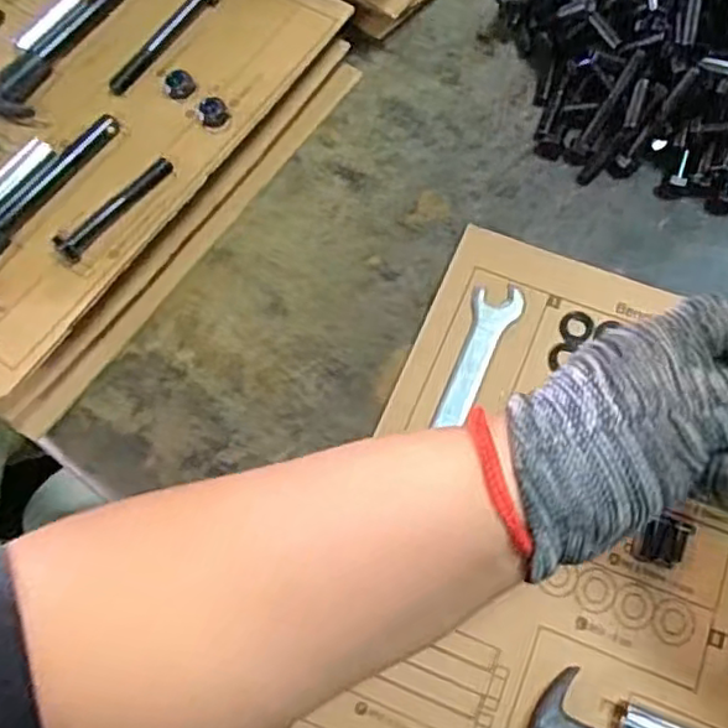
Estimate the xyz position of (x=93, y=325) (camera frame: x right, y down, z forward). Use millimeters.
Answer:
(-146, -25, 451)

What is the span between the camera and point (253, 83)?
0.459m

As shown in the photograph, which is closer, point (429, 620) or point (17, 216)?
point (429, 620)

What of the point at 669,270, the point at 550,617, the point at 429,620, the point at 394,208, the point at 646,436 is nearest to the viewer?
the point at 646,436

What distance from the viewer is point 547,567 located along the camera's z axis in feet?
0.842

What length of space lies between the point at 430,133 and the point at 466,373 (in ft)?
0.565

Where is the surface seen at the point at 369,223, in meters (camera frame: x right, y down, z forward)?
(0.007, -0.090, 0.471)

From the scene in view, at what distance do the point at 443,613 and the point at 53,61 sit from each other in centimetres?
41.5

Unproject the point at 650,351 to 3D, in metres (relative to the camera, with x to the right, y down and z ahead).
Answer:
(0.102, -0.005, 0.254)

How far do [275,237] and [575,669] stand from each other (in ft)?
0.975

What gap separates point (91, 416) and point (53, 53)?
0.229m

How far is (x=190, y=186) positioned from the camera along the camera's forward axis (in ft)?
1.475

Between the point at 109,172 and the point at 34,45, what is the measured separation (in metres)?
0.115

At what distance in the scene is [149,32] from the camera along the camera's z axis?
0.484 meters

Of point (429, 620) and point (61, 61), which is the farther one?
point (61, 61)

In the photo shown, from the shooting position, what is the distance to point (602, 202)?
17.49 inches

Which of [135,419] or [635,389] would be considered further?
[135,419]

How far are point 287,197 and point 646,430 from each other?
312mm

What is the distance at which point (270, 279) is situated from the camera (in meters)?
0.470

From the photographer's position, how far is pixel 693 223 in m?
0.428

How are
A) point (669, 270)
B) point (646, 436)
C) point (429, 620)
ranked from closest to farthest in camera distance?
point (646, 436) → point (429, 620) → point (669, 270)

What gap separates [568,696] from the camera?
0.361 meters

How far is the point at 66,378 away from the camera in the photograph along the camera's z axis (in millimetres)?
450
